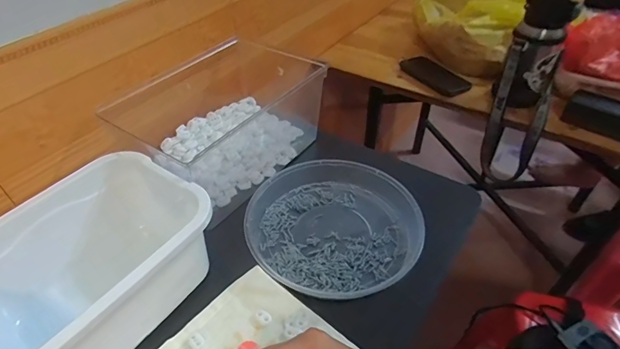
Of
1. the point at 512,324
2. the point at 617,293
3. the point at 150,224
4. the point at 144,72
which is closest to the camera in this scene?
the point at 150,224

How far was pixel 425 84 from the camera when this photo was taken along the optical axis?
89.3cm

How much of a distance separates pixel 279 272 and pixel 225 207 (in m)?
0.15

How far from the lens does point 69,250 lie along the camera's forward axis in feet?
1.58

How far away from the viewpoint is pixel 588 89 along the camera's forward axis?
0.78 metres

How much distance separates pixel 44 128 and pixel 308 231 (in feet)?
1.25

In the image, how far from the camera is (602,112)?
0.74m

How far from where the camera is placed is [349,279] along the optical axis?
1.598 ft

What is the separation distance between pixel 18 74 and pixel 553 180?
1.65 m

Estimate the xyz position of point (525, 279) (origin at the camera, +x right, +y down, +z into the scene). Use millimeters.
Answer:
(785, 386, 1425)

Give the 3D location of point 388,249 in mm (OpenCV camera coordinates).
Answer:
(106, 101, 524)

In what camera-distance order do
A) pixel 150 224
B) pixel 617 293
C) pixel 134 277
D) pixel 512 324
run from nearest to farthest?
pixel 134 277 → pixel 150 224 → pixel 512 324 → pixel 617 293

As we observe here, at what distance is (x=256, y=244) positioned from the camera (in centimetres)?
52.7

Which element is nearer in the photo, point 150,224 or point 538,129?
point 150,224

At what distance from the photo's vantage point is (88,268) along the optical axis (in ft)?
1.65

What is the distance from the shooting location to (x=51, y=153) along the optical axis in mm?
519

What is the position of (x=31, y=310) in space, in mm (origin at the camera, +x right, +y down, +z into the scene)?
(-334, 164, 448)

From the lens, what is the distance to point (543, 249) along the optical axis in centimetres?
132.6

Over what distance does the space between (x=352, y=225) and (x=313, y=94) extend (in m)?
0.25

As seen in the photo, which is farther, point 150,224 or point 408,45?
point 408,45

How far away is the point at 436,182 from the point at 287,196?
26.6 centimetres

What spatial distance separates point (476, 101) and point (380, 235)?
453mm

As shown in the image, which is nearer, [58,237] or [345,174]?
[58,237]
